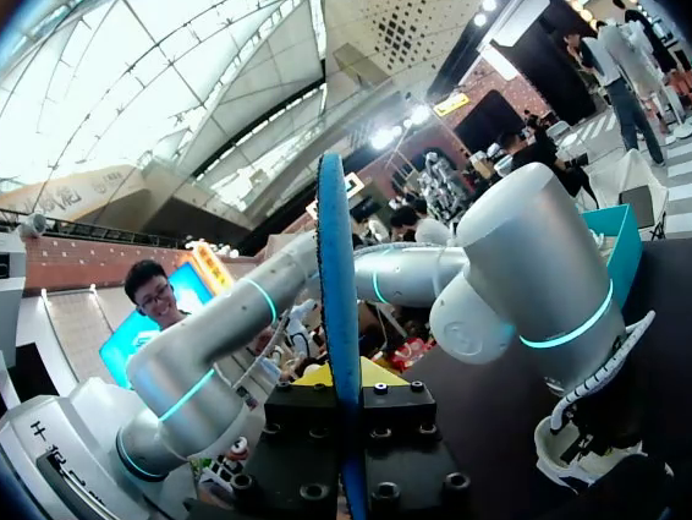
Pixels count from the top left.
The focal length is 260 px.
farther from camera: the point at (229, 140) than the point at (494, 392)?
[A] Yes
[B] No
A

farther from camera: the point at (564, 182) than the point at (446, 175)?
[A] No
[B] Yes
A

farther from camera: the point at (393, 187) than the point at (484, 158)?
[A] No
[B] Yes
B

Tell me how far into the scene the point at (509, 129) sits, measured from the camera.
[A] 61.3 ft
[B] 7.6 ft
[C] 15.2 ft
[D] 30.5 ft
C

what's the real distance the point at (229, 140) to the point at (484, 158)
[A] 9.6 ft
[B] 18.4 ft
B

